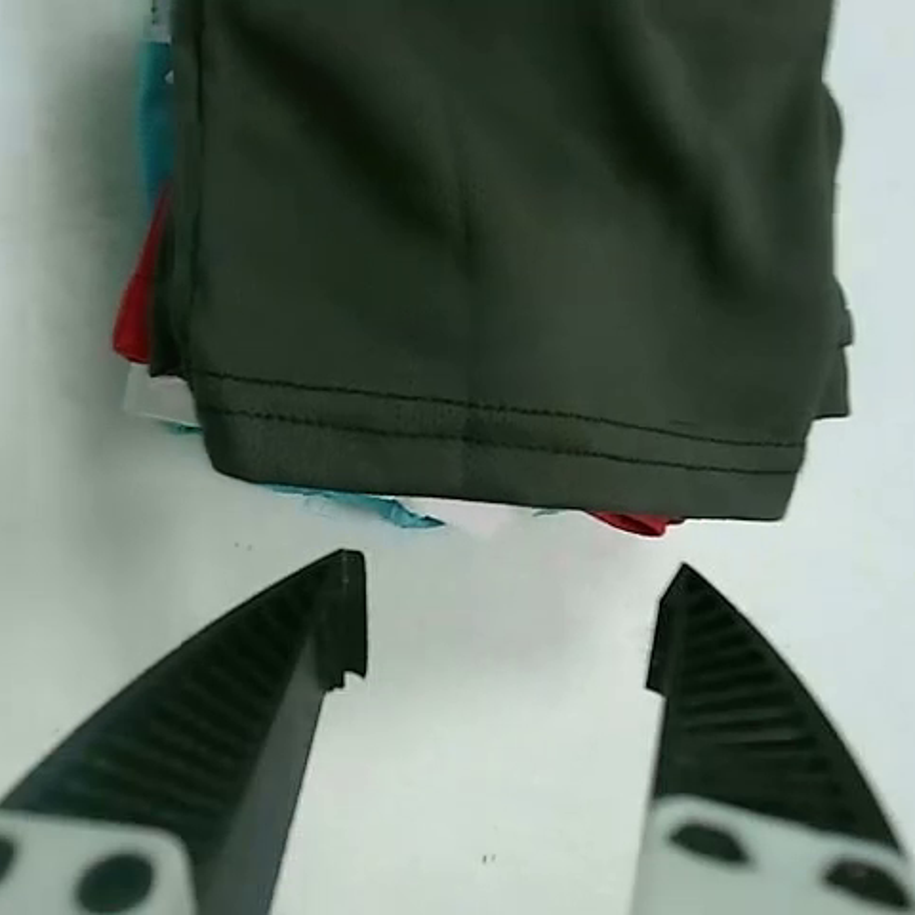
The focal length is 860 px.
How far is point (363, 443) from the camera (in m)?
0.15
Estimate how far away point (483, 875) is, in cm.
24.0
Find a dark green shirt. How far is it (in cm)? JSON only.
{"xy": [509, 210], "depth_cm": 15.6}
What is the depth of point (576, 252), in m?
0.16
